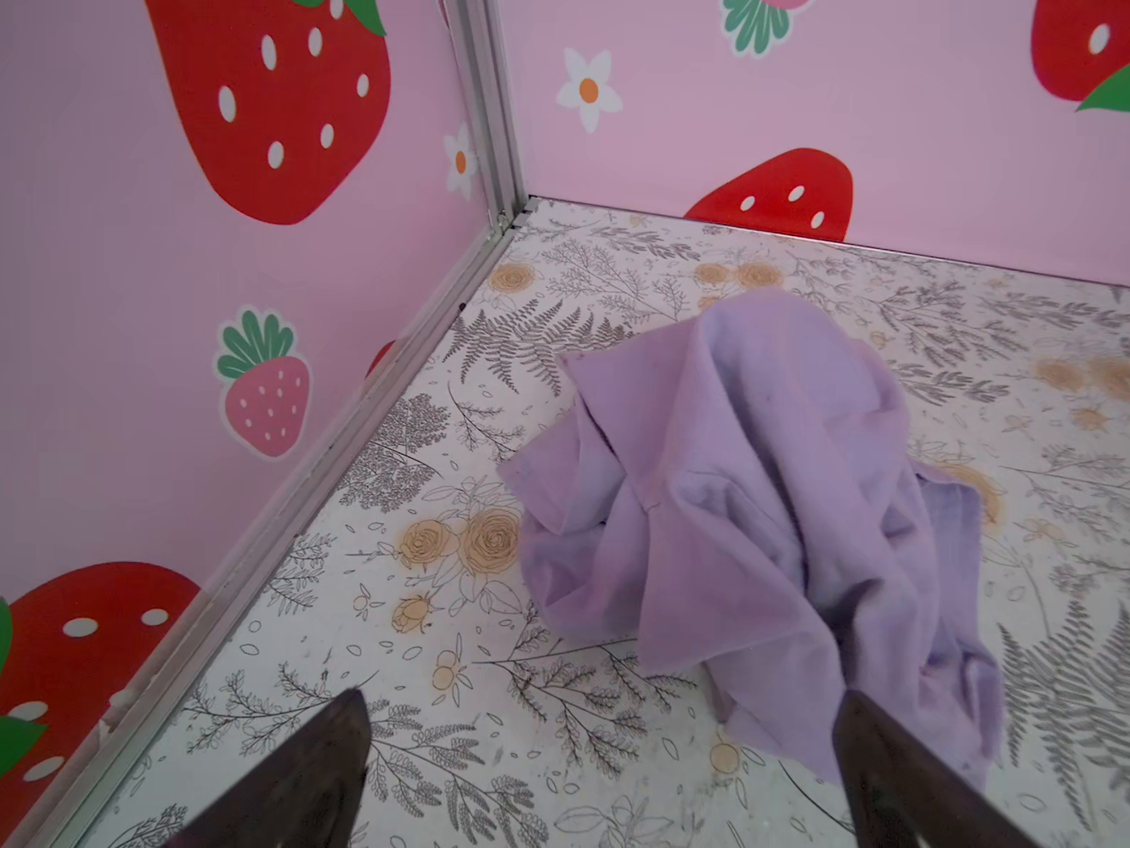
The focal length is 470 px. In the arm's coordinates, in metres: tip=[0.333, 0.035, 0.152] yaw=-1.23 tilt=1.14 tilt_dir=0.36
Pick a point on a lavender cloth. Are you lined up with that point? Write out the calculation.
Lavender cloth: at (739, 525)
Going straight down, the gripper lands at: (617, 790)
Error right in the image: about 0.047 m
Error up in the image: about 0.063 m
Image right, in the arm's axes = (cos(yaw), sin(yaw)) = (cos(-1.23), sin(-1.23)) = (0.334, -0.942)
Image up, in the arm's axes = (-sin(yaw), cos(yaw)) = (0.942, 0.334)
Move = error right * image right + error up * image up = 0.047 * (0.334, -0.942) + 0.063 * (0.942, 0.334) = (0.075, -0.023) m
New position = tip + move = (0.333, 0.035) + (0.075, -0.023) = (0.408, 0.012) m
Distance to move = sqrt(0.075^2 + (-0.023)^2) = 0.078 m
Lined up (within 0.02 m)? 0.078 >= 0.02, so no
